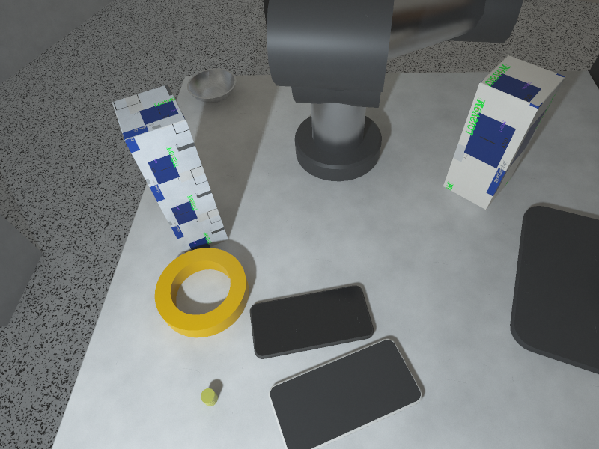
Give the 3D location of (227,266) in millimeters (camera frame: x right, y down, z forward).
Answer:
(-94, 54, 534)

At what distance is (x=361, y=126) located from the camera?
0.604 metres

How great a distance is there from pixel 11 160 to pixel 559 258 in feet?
7.678

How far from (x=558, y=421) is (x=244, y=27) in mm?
2729

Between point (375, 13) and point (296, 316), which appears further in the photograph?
point (296, 316)

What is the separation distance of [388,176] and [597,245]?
0.291 meters

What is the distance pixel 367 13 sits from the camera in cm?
36.6

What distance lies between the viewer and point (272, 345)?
486 mm

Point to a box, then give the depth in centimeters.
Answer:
(171, 165), 44.4 centimeters

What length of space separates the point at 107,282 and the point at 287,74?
1445 mm

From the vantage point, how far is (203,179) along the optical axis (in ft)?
1.572

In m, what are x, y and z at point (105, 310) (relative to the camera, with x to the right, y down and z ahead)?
(-0.252, 0.111, 0.534)

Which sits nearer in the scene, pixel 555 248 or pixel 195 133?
pixel 555 248

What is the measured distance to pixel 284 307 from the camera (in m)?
0.514

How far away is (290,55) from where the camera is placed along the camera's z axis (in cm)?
39.4

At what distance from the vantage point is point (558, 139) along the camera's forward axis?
2.190 feet

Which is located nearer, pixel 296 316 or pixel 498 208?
pixel 296 316

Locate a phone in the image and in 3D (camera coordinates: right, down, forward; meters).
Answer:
(310, 322), at (0.013, 0.119, 0.500)

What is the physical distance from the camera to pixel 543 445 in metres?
0.419

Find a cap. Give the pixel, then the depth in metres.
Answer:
(209, 396), 0.448 metres
